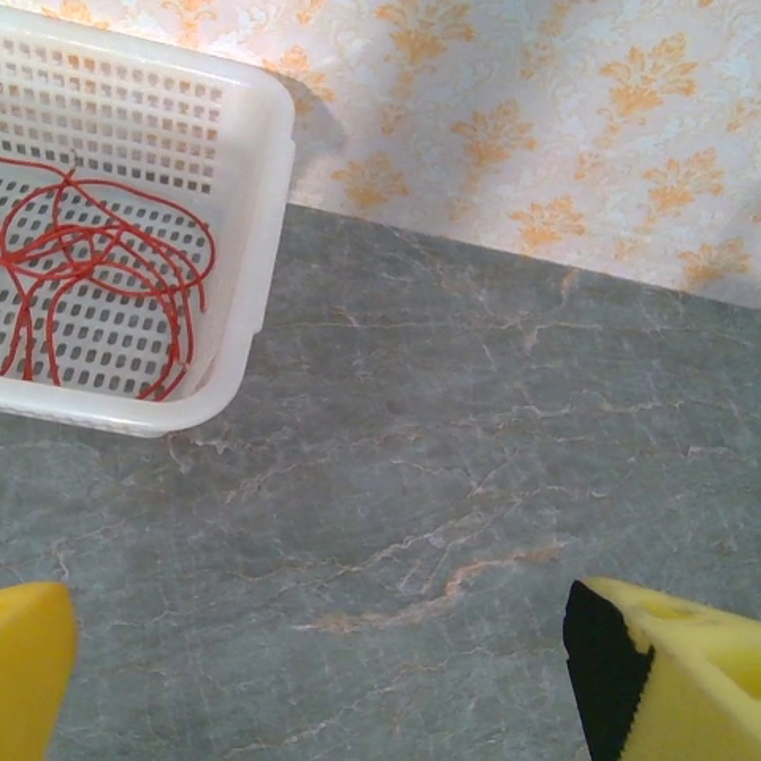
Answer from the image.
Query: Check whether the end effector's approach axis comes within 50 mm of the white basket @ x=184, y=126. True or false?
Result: False.
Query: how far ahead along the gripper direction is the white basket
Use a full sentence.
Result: The forward distance from the fingertips along the gripper's pointing direction to the white basket is 398 mm.
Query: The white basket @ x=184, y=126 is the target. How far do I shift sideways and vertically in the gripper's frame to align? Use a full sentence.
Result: The in-plane displacement from the gripper axis to the white basket @ x=184, y=126 amounts to 89 mm to the left and 44 mm up.
